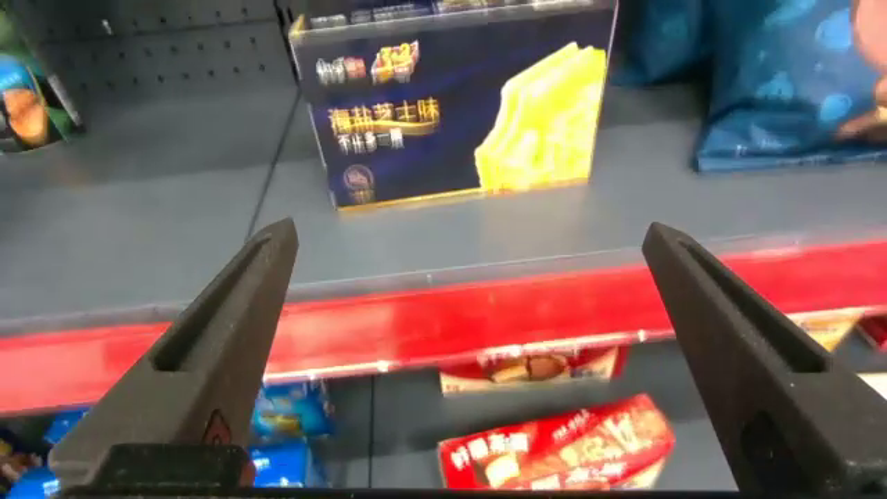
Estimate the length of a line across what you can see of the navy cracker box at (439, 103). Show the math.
Physical size ≈ 17.1 cm
Edges: (308, 103), (600, 103)
Size in pixels = 600 - 308 = 292 px
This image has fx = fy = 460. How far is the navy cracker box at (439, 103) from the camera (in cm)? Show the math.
Distance = focal length · physical size / size in pixels = 460 · 17.1 / 292 = 26.9 cm
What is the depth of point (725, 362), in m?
0.09
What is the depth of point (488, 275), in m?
0.24
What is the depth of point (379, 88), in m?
0.25
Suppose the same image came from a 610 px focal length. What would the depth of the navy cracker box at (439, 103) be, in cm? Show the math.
Distance = focal length · physical size / size in pixels = 610 · 17.1 / 292 = 35.7 cm
